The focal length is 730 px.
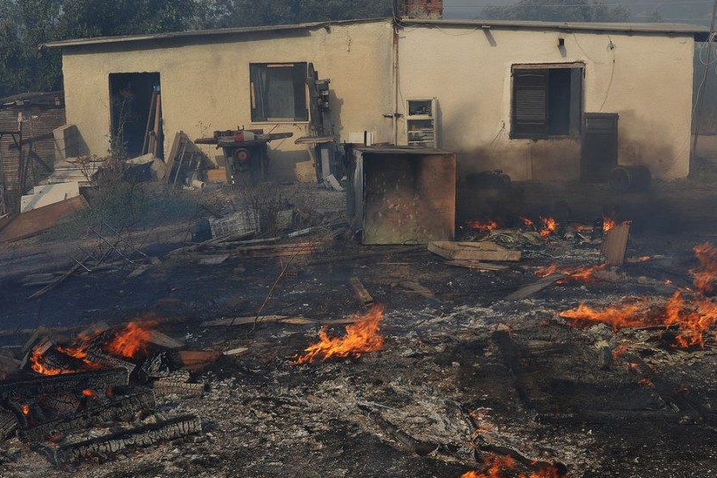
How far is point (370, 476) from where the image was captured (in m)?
4.59

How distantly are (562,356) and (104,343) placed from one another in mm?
4043

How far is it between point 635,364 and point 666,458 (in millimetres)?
1522

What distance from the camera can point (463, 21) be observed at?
1490cm

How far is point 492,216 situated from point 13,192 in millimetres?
10373

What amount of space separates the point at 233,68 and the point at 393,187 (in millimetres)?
7568

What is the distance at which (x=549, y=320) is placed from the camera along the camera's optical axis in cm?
727

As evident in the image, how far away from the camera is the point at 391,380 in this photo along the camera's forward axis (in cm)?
601

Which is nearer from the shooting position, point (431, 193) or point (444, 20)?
point (431, 193)

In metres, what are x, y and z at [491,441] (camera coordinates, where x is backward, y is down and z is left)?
(-5.01, 1.38, -0.91)

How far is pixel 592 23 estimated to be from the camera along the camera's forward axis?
1490 centimetres

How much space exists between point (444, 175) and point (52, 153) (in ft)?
33.6

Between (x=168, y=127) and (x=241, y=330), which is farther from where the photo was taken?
(x=168, y=127)

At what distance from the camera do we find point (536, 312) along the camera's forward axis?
7.61 m

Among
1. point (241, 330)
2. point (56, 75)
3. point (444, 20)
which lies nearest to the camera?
point (241, 330)

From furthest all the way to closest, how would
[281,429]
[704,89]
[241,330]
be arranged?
[704,89] → [241,330] → [281,429]

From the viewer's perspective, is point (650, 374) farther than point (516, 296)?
No

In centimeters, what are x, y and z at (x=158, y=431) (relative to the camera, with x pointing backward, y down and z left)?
(-512, 136, 141)

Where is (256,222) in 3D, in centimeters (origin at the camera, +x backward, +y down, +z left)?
(-1102, -25, 154)

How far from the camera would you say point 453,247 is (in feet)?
32.5

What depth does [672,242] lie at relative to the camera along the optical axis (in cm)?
1056

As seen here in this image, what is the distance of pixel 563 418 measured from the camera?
5319 millimetres

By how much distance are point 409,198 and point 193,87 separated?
26.6 ft
